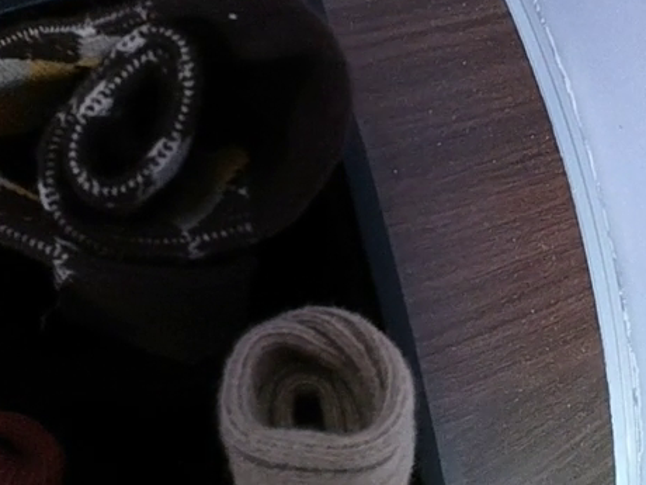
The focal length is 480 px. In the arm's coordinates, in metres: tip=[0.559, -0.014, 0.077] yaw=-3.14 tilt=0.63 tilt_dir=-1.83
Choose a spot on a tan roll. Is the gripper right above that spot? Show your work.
Tan roll: at (318, 419)
Where the gripper would land: (310, 444)
Error right in the image ≈ -0.002 m
Error up in the image ≈ 0.012 m
Image right, in the arm's axes = (cos(yaw), sin(yaw)) = (cos(-3.14), sin(-3.14)) = (-1.000, -0.002)
Image up, in the arm's axes = (-sin(yaw), cos(yaw)) = (0.002, -1.000)
Move = error right · image right + error up · image up = -0.002 · (-1.000, -0.002) + 0.012 · (0.002, -1.000) = (0.002, -0.012) m
New position = tip + move = (0.559, -0.014) + (0.002, -0.012) = (0.561, -0.026) m
Distance to move = √(0.002² + (-0.012)²) = 0.012 m
Lined up (within 0.02 m)? 0.012 < 0.02, so yes
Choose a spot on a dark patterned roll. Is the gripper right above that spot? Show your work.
Dark patterned roll: at (143, 137)
Where the gripper would land: (310, 444)
Error right in the image ≈ -0.031 m
Error up in the image ≈ 0.058 m
Image right, in the arm's axes = (cos(yaw), sin(yaw)) = (cos(-3.14), sin(-3.14)) = (-1.000, -0.002)
Image up, in the arm's axes = (-sin(yaw), cos(yaw)) = (0.002, -1.000)
Move = error right · image right + error up · image up = -0.031 · (-1.000, -0.002) + 0.058 · (0.002, -1.000) = (0.031, -0.058) m
New position = tip + move = (0.559, -0.014) + (0.031, -0.058) = (0.590, -0.072) m
Distance to move = √(0.031² + (-0.058)²) = 0.066 m
Lined up (within 0.02 m)? 0.066 ≥ 0.02, so no
